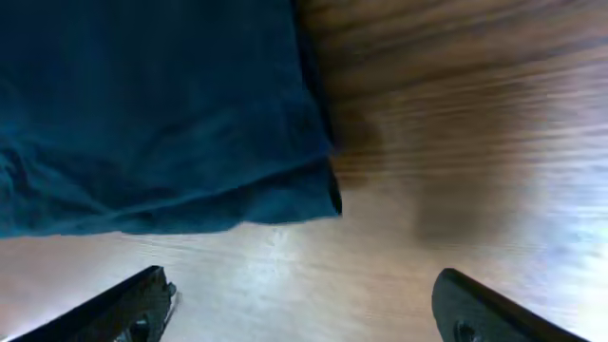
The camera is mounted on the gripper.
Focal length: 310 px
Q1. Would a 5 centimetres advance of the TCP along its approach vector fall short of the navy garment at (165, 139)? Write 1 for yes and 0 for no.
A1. 1

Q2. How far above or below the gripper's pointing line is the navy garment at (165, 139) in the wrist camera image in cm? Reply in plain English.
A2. The navy garment at (165, 139) is 2.3 centimetres up.

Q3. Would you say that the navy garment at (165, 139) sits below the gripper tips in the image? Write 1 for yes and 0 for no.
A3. 0.

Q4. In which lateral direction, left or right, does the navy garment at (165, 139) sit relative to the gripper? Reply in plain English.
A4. It's left for the navy garment at (165, 139).

